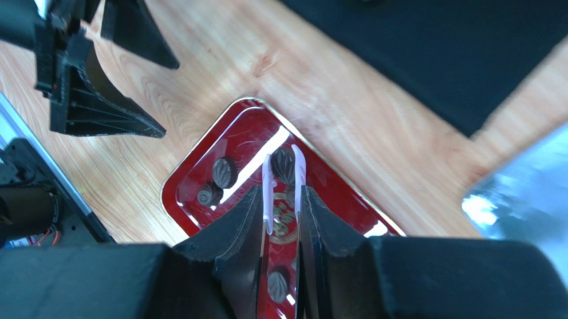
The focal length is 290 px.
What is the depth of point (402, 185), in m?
0.29
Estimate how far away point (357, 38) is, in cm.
28.5
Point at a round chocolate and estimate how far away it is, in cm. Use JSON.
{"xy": [225, 174], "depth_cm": 30.8}
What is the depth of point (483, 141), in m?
0.27
